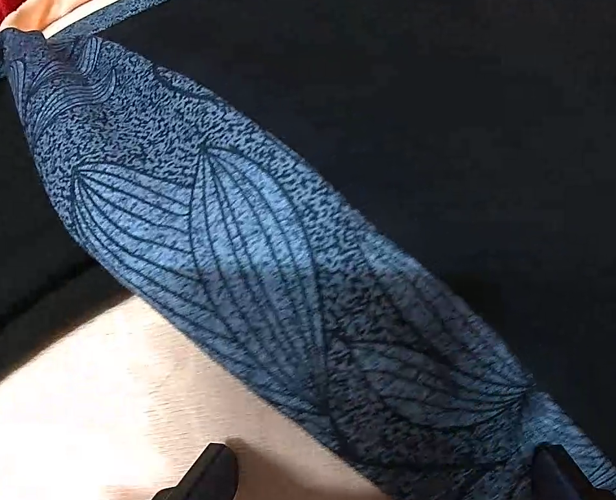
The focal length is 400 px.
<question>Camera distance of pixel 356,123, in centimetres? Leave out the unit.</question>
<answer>10.8</answer>
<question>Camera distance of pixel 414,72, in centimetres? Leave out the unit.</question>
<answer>11.1</answer>
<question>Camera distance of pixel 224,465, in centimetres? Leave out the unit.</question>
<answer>9.1</answer>
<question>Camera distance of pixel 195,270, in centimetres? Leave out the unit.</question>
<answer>10.2</answer>
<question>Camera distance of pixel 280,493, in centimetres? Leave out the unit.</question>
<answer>9.3</answer>
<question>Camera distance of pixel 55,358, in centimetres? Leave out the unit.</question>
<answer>10.2</answer>
